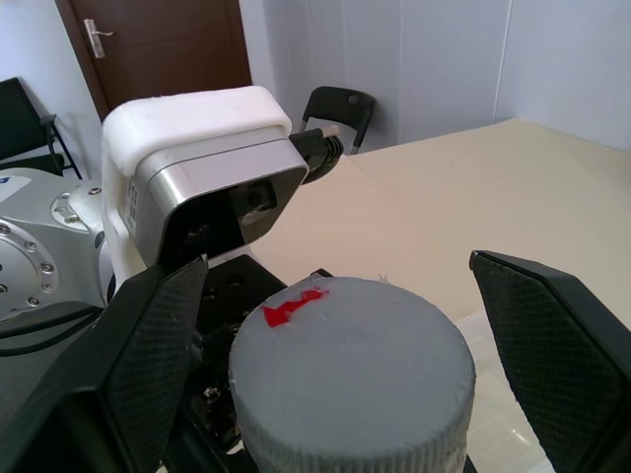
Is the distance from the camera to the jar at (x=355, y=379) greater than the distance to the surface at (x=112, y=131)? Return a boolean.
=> False
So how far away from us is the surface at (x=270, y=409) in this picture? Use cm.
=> ~6.9 centimeters
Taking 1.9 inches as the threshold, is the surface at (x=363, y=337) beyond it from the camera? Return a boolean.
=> True
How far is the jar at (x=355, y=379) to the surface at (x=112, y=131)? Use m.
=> ~0.080 meters
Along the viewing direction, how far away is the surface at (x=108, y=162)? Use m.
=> ~0.102 meters
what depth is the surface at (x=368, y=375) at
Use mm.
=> ~72 millimeters
